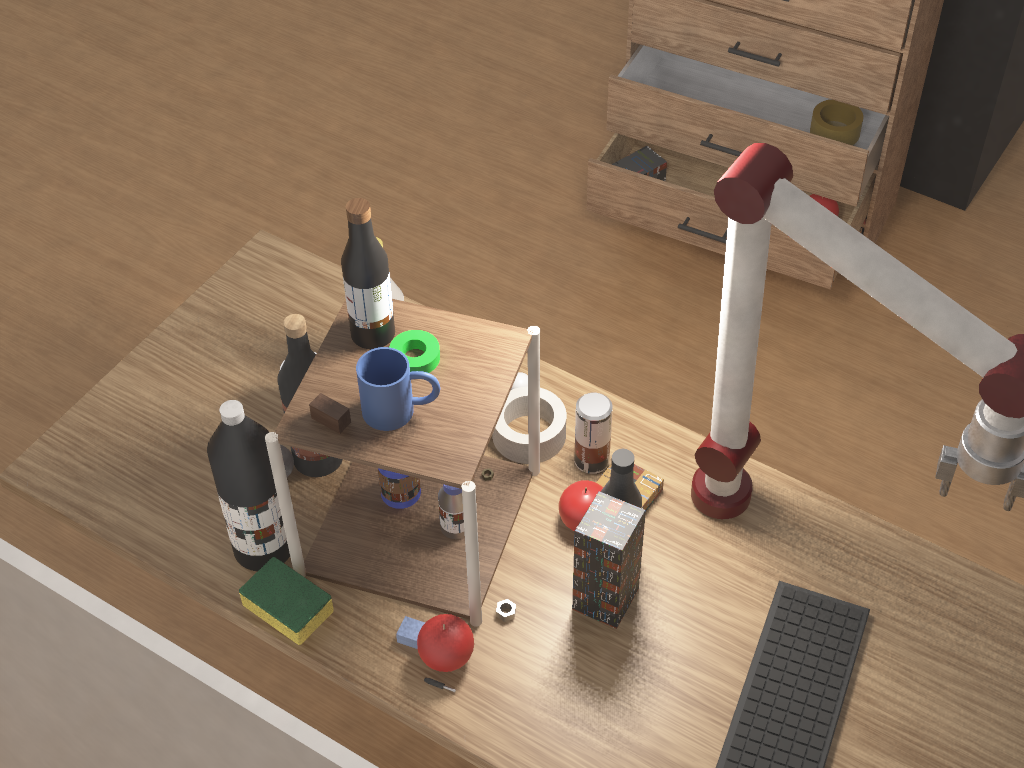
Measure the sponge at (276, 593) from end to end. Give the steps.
True span ≈ 11.9 cm
Endpoints: (252, 576), (320, 624)
Apparent span = √((320 − 252)² + (624 − 576)²) = 83 px
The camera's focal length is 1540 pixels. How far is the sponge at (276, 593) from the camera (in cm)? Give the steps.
Distance from the camera = focal length × true span ÷ apparent span = 1540 × 11.9 ÷ 83 = 220.8 cm
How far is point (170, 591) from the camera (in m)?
2.942
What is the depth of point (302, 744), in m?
1.597
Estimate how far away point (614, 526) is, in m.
2.009
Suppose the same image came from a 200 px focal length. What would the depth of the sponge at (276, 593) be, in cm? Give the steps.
Distance from the camera = focal length × true span ÷ apparent span = 200 × 11.9 ÷ 83 = 28.7 cm
